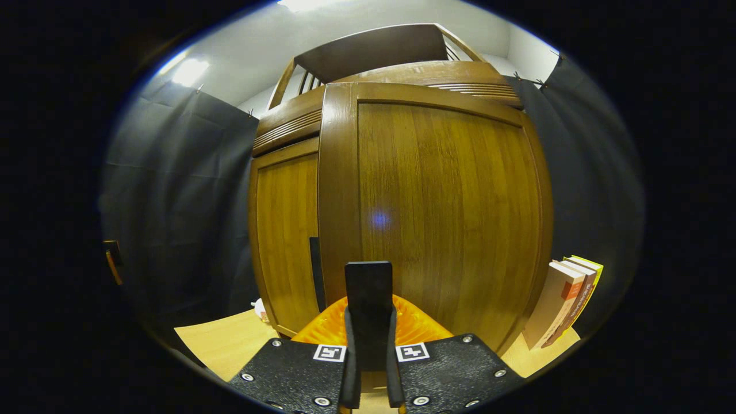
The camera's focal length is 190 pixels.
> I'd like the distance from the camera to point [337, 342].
Approx. 7.4 centimetres
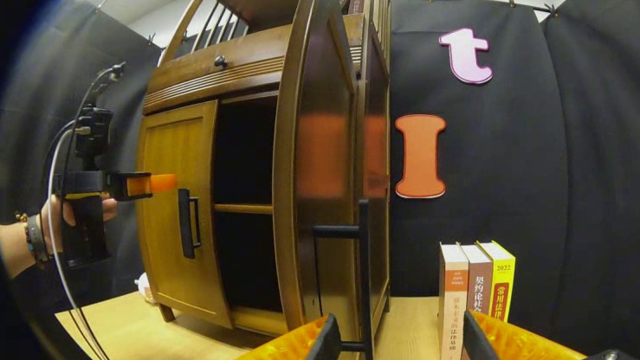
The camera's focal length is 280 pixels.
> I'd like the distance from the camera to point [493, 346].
Approx. 8.6 centimetres
